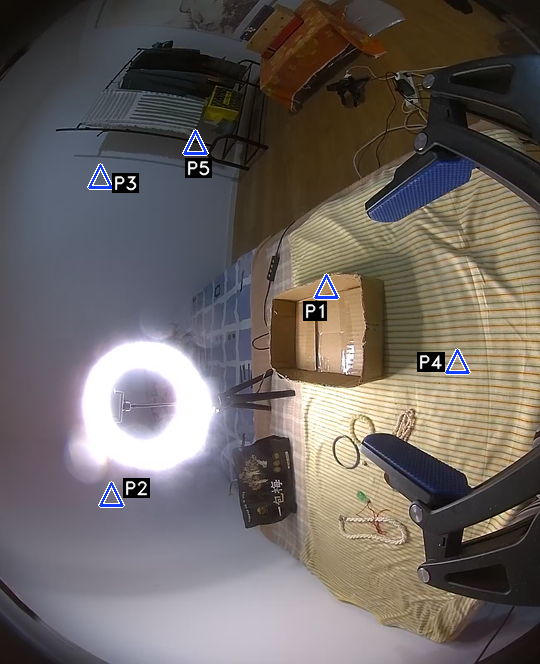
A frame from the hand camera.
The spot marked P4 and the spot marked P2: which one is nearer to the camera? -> spot marked P4
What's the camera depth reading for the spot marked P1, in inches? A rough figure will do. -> 18
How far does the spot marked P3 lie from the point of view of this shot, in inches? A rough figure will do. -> 52
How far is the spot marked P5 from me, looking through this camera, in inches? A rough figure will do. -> 55
